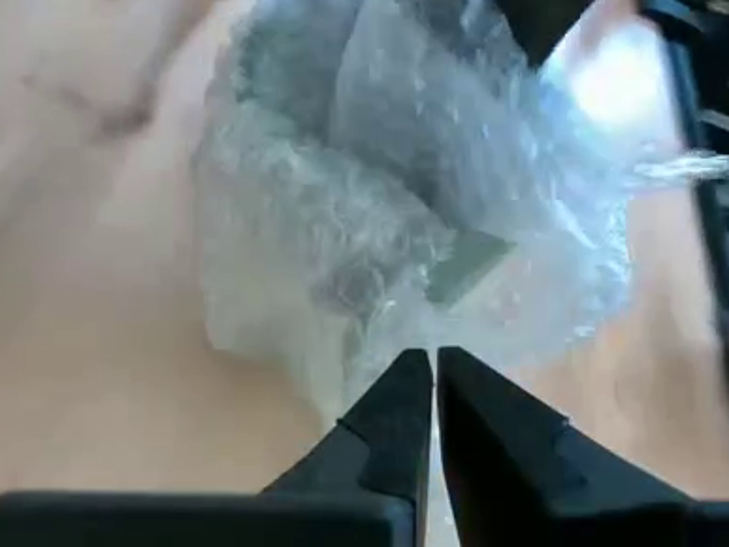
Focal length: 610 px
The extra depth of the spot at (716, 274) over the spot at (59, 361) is 4.9 inches.
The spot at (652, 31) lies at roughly 17.7 inches from the camera.
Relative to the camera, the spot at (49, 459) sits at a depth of 6.6 inches.
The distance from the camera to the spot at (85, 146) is 9.1 inches.
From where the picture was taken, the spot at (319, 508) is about 1.4 inches away.
